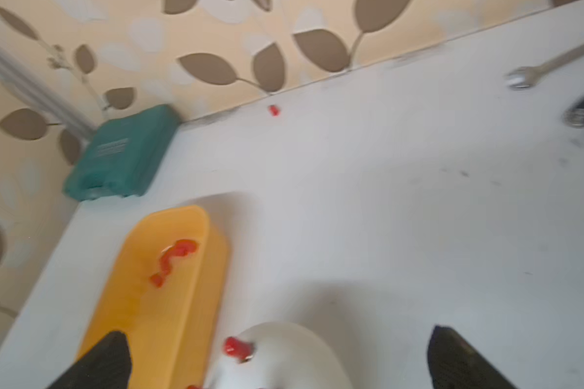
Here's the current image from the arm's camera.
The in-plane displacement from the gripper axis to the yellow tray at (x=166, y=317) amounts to 151 millimetres left and 294 millimetres down.
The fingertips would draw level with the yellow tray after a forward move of 254 millimetres.
